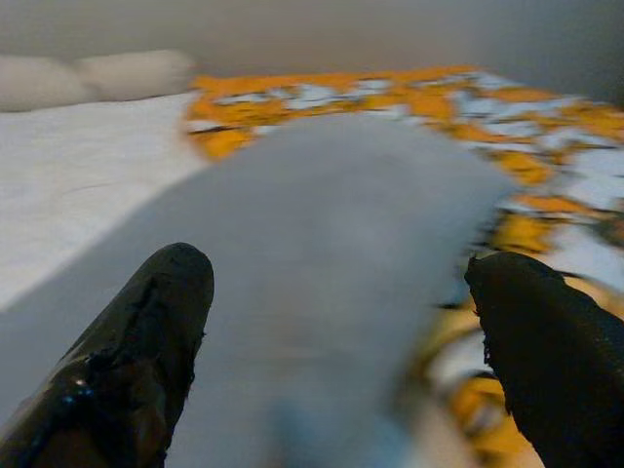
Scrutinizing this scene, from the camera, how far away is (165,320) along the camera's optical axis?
72 mm

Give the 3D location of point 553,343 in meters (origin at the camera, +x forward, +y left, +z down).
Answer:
(0.071, -0.044, 0.020)

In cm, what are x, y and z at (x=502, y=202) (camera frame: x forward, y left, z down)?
(32.2, -15.7, -2.5)

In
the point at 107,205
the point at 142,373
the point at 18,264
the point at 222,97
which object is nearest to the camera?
the point at 142,373

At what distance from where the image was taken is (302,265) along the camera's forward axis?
20.3cm

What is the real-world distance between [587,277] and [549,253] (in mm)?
39

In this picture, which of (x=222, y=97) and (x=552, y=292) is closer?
(x=552, y=292)

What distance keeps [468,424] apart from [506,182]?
7.84 inches

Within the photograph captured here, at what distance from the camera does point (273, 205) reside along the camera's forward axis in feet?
0.782

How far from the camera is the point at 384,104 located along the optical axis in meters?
0.878

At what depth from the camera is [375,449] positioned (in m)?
0.260

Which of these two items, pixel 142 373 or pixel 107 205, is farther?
pixel 107 205

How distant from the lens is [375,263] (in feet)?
0.711

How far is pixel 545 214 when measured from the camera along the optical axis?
0.432m

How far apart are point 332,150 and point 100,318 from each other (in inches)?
9.34

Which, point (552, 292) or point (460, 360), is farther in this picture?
point (460, 360)

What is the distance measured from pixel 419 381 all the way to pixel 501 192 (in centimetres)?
16.6

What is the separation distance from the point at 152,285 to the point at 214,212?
175 mm

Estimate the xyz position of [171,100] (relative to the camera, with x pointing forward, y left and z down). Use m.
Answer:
(1.003, 0.355, -0.335)

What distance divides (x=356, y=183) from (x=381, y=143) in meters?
0.066

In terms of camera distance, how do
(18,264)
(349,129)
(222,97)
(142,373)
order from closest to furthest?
(142,373) < (349,129) < (18,264) < (222,97)

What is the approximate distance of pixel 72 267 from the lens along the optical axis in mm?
244

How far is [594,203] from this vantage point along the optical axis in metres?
0.483
